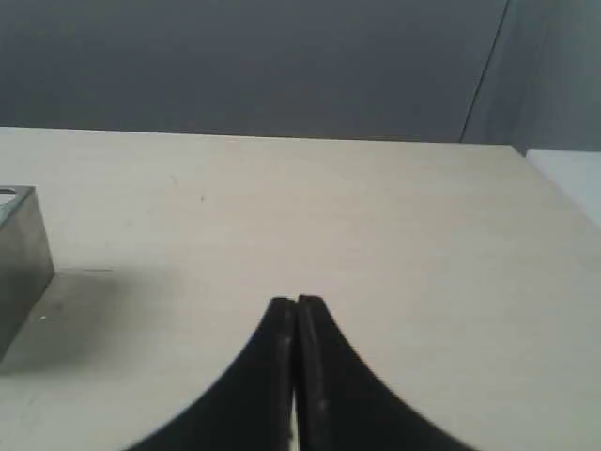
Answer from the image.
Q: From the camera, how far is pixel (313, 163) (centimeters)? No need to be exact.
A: 61
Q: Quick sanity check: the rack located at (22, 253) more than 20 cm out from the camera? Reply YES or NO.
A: YES
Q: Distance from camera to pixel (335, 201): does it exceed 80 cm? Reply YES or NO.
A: NO
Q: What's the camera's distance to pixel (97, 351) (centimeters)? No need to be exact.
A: 33
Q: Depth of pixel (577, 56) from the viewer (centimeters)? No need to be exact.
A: 71
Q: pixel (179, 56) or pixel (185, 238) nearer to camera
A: pixel (185, 238)
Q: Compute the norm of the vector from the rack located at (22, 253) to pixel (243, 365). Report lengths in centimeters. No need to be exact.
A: 32
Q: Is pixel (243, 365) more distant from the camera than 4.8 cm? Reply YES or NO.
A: YES
